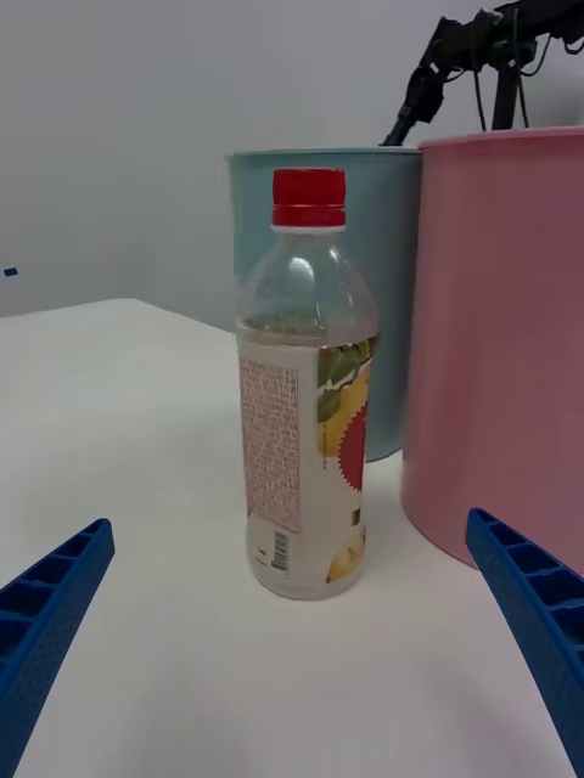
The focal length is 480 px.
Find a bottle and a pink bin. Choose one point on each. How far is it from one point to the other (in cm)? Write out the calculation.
Bottle: pixel (307, 336), depth ≈ 19.5 cm
Pink bin: pixel (495, 398), depth ≈ 23.0 cm
Offset across the image ≈ 9.6 cm
Depth offset = 23.0 - 19.5 = 3.5 cm
Total distance = √(offset across the image² + depth offset²) = √(9.6² + 3.5²) = 10.2 cm
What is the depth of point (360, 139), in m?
1.88
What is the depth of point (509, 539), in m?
0.13
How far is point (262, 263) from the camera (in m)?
0.21
